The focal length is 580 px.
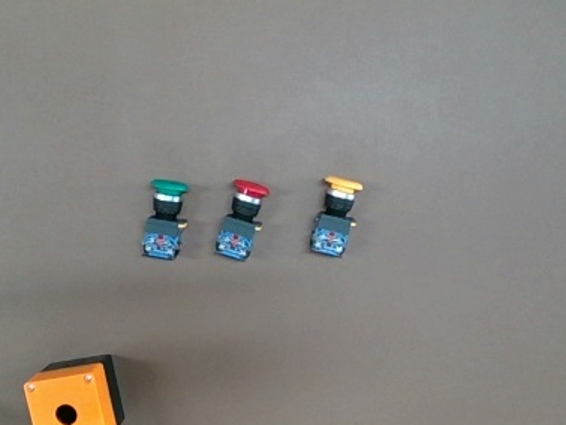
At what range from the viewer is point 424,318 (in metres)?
0.615

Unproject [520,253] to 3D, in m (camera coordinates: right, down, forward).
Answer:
(0.251, 0.044, 0.610)

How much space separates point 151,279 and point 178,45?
242mm

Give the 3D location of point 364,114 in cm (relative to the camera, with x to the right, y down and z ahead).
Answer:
(8.3, -9.9, 60.1)

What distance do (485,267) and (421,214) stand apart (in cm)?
8.9

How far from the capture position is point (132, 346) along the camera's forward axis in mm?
618

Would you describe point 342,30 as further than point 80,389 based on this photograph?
Yes

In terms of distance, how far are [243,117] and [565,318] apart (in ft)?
1.323

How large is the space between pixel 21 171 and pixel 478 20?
492 mm

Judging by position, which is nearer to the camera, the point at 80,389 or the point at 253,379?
the point at 80,389

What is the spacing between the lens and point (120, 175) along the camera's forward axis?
0.606 metres

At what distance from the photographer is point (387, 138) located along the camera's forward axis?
602mm

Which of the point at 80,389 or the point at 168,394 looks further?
the point at 168,394

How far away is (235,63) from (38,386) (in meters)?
0.378

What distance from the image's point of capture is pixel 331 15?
0.594 m

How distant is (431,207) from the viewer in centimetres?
60.7

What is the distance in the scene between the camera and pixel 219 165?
60.5 centimetres

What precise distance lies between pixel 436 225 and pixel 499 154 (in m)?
0.096

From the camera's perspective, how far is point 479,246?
2.000 feet

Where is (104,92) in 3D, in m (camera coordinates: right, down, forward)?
(-0.183, -0.122, 0.600)

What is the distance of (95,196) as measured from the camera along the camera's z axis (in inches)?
23.92
